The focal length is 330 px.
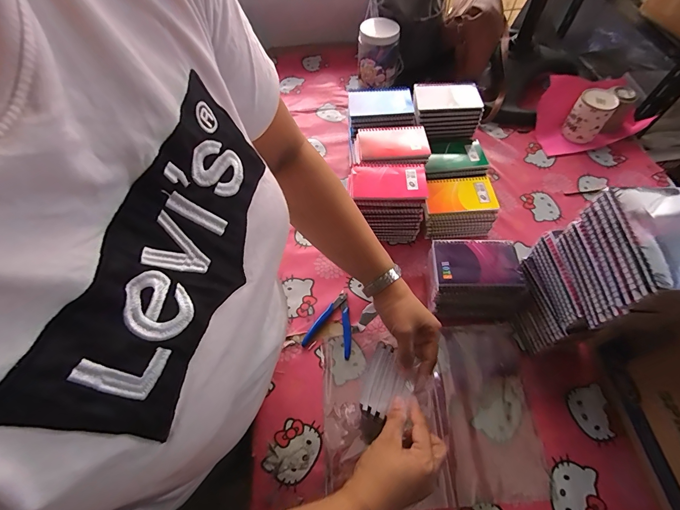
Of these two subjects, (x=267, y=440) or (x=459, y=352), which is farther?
(x=459, y=352)

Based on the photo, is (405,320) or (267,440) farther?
(267,440)

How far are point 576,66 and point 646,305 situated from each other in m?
0.83

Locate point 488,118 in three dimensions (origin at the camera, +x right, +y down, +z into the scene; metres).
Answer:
(0.380, -0.347, 0.848)

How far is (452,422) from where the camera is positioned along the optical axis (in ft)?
1.65

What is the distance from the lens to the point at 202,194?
215 mm

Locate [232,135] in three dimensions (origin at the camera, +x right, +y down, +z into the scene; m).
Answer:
(-0.074, -0.083, 0.238)

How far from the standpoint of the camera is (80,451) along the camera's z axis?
0.15 m

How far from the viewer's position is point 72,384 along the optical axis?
5.84 inches

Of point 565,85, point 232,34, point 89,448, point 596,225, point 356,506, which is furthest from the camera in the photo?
point 565,85

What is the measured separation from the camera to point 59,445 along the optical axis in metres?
0.14

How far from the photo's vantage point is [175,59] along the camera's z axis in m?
0.20

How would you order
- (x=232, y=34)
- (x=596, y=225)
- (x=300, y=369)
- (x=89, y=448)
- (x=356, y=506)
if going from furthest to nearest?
(x=300, y=369), (x=596, y=225), (x=356, y=506), (x=232, y=34), (x=89, y=448)

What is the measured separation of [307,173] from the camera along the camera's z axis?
399mm

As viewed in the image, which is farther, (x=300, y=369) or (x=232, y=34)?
(x=300, y=369)

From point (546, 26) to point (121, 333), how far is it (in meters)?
1.34

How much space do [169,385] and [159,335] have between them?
28mm

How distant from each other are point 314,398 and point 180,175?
435 mm

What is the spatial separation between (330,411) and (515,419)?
287 millimetres

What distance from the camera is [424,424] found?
1.197ft

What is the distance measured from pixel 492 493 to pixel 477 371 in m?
0.17

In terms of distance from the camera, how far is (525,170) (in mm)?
771

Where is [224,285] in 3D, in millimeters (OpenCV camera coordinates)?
(-75, 21, 223)
